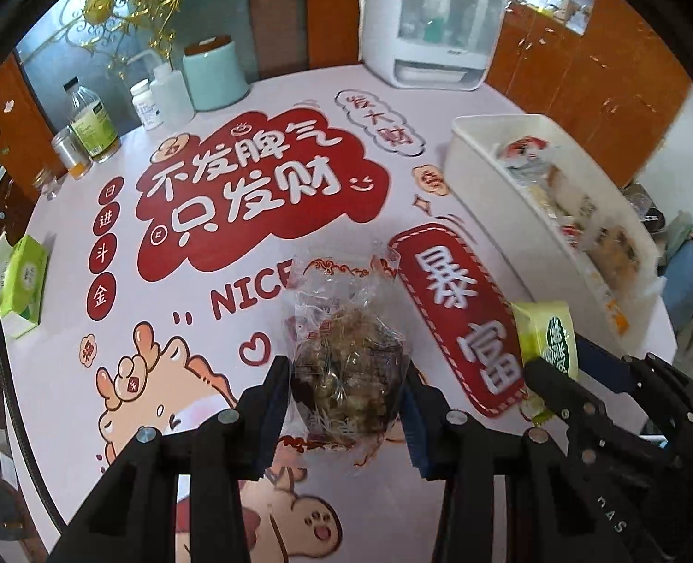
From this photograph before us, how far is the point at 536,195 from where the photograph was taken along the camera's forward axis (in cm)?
24.2

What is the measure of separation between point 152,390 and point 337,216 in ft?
0.844

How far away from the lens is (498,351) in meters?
0.238

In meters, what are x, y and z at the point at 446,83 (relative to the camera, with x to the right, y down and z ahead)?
(0.209, -0.411, 0.457)

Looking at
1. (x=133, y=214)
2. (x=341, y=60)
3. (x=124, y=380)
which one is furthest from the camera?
(x=341, y=60)

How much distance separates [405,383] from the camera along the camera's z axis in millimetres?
95

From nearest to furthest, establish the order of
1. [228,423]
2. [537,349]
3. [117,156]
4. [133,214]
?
[228,423] < [537,349] < [133,214] < [117,156]

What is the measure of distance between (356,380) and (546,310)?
4.55 inches

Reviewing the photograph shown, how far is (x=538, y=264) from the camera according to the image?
0.231 metres

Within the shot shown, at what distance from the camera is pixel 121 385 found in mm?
201

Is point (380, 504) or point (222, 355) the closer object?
point (380, 504)

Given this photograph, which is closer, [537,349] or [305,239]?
[537,349]

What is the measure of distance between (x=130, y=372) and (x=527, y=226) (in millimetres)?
409

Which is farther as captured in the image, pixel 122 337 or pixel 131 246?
pixel 131 246

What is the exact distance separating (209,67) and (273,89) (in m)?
0.142

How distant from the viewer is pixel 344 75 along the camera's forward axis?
47.4cm

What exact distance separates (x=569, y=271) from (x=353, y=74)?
0.537 meters

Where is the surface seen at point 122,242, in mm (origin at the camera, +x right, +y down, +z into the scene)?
(-282, -53, 274)

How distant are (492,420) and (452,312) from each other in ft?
0.358

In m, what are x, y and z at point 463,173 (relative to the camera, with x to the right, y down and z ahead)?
(0.131, -0.121, 0.283)

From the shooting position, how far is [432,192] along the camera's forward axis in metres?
0.322

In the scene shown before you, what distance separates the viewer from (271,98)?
1.380 feet

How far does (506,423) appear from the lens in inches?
8.13
